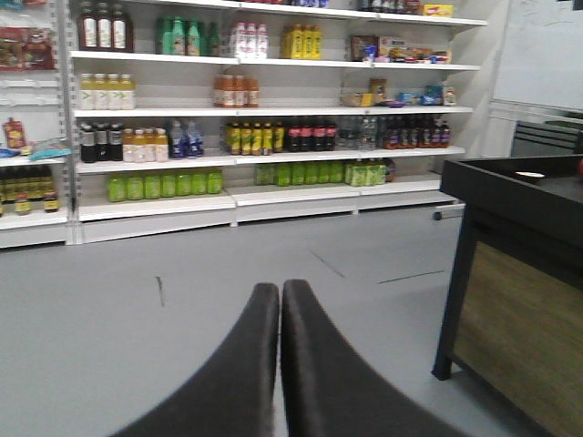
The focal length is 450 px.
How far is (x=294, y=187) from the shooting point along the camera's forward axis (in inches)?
124.52

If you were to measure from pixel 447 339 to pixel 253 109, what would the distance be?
1.77 metres

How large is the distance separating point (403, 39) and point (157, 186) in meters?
2.02

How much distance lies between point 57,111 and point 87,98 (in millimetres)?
372

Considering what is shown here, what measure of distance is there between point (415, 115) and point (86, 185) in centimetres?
232.0

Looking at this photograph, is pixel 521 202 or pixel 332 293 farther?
pixel 332 293

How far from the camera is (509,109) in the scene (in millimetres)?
2830

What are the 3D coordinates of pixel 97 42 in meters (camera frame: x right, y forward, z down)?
(-0.947, 2.341, -0.808)

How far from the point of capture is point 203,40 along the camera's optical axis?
2732mm

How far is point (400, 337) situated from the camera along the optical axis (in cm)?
177.2

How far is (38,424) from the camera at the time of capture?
4.212ft

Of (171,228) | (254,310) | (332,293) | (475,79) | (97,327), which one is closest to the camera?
(254,310)

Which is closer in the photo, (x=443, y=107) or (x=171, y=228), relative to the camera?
(x=171, y=228)

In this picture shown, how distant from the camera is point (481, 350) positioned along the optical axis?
54.15 inches

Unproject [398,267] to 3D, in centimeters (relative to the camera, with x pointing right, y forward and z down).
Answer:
(61.0, 237.5, 35.7)

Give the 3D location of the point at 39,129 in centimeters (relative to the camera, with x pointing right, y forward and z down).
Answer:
(-139.7, 262.4, -40.1)

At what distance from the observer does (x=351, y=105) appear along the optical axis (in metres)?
3.18

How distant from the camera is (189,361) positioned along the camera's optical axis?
1574 millimetres

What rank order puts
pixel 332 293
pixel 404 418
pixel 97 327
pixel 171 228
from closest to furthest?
1. pixel 404 418
2. pixel 97 327
3. pixel 332 293
4. pixel 171 228

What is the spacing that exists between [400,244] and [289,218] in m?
0.76

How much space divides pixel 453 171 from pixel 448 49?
2.54m

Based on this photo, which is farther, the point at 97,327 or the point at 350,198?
the point at 350,198

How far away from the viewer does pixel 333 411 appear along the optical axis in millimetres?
69
